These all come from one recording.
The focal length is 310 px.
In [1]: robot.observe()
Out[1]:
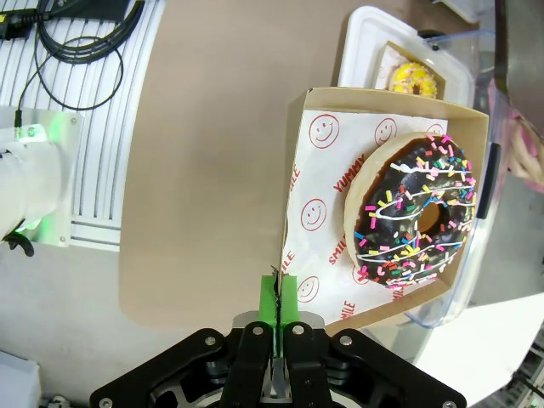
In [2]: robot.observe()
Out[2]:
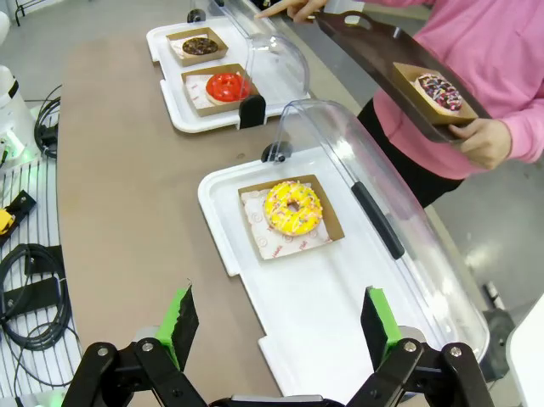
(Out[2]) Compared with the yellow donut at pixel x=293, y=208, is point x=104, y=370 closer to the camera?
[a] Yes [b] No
[a] Yes
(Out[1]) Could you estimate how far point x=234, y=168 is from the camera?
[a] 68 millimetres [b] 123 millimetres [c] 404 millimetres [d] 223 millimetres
[c] 404 millimetres
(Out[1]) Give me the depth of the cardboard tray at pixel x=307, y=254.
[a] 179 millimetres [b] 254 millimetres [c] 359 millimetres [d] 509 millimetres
[a] 179 millimetres
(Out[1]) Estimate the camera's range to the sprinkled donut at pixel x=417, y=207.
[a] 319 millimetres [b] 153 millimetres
[b] 153 millimetres
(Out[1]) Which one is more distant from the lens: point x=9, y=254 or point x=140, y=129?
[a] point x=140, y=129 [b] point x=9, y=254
[b] point x=9, y=254
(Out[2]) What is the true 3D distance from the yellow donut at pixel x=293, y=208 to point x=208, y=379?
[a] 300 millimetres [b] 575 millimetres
[a] 300 millimetres
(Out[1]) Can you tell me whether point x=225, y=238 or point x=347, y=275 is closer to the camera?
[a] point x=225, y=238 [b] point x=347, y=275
[b] point x=347, y=275
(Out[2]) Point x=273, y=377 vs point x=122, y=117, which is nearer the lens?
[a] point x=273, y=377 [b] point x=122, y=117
[a] point x=273, y=377
